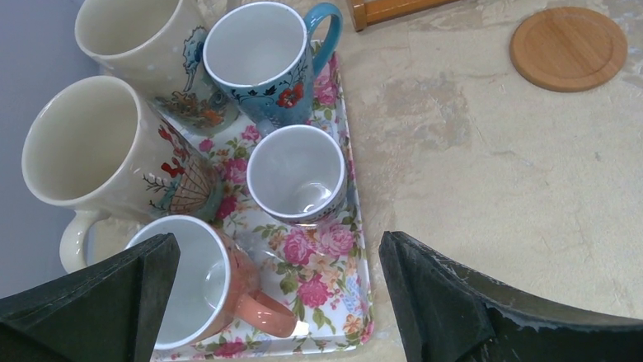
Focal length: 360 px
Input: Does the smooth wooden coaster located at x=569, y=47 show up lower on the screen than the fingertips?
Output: No.
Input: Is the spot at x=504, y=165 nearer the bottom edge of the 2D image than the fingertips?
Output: No.
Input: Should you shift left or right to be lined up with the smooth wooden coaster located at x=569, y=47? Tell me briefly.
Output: Right.
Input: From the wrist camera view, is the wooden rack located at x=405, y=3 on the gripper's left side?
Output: no
